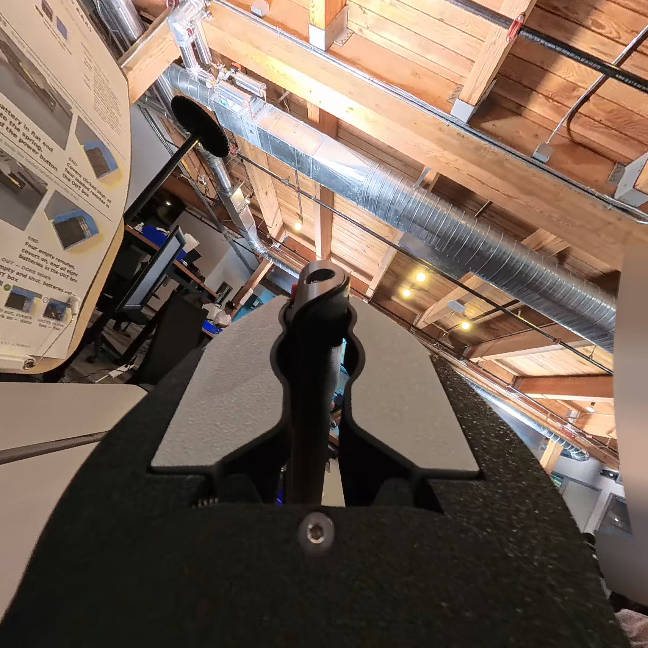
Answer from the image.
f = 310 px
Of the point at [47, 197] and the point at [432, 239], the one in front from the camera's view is the point at [47, 197].
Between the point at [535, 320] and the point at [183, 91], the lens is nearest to the point at [183, 91].
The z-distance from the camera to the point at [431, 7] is 6.6ft.
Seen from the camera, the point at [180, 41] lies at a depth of 7.6ft.
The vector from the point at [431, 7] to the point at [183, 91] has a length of 7.7ft.
